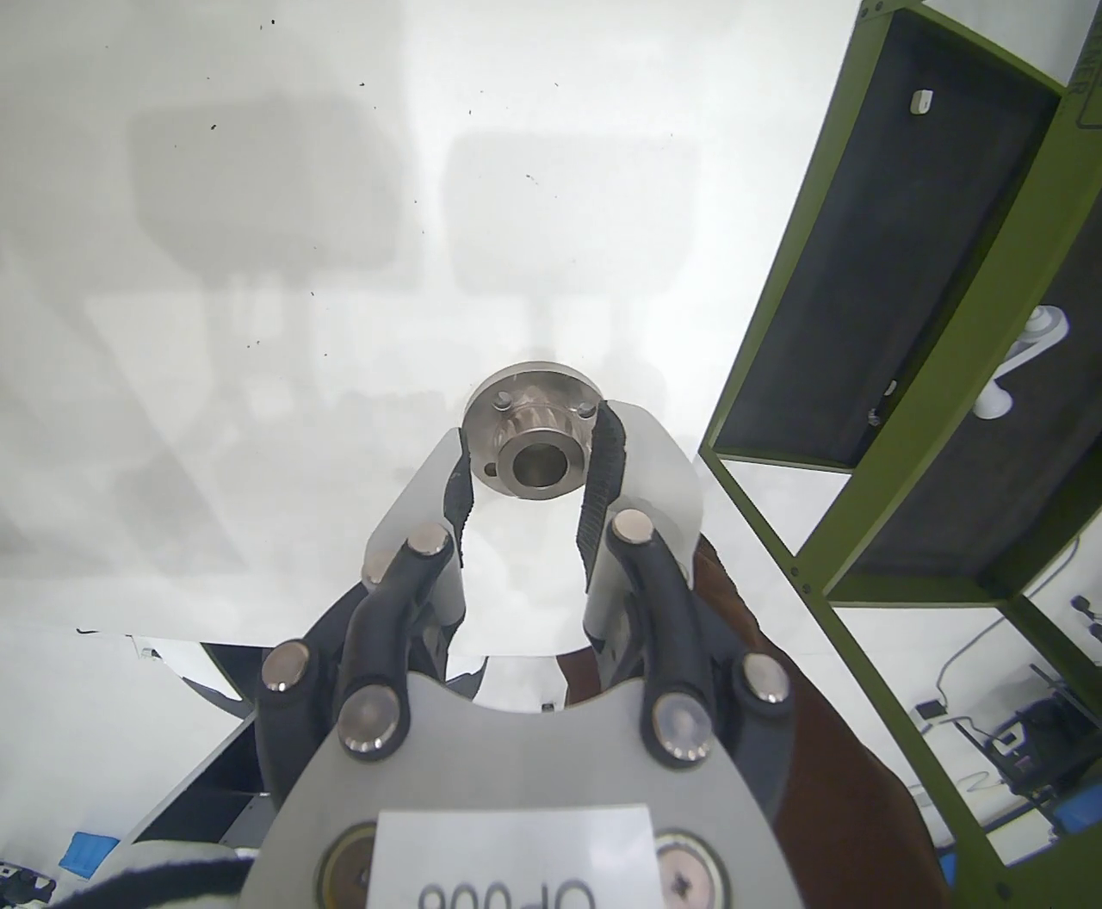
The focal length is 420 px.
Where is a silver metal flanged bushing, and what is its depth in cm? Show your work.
Location: (529, 421)
Edge pixels: (514, 496), (541, 362)
Size in the image = sqrt((541 - 514)^2 + (496 - 362)^2) = 137 px
True size: about 4.8 cm
Distance = focal length * true size / size in the image = 420 * 4.8 / 137 = 14.7 cm
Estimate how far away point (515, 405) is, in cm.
14.1
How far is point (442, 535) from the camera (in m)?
0.089
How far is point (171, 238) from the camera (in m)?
0.117
